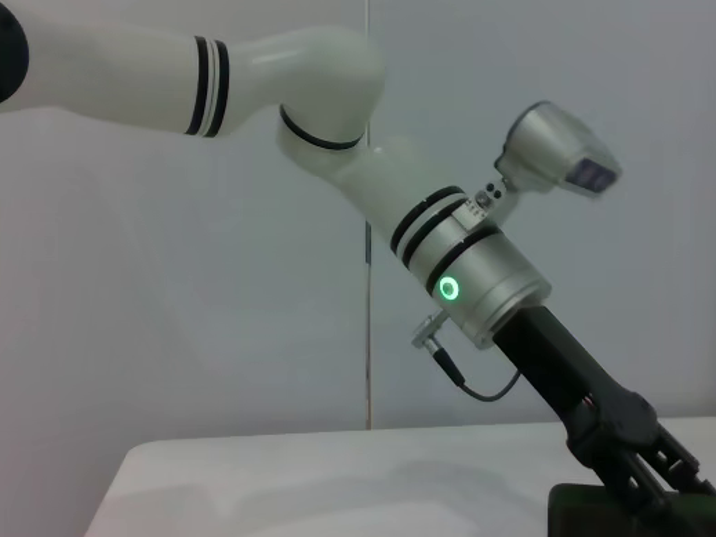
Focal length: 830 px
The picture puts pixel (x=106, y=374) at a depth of 31 inches.
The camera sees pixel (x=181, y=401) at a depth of 31 inches.
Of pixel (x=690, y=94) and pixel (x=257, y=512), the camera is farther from pixel (x=690, y=94).
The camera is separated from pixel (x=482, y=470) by 28 inches.
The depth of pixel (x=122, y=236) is 30 inches.
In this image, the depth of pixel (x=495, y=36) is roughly 30 inches.
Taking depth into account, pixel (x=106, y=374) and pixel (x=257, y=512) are 9 inches apart.
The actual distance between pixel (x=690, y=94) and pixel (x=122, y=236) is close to 22 inches.
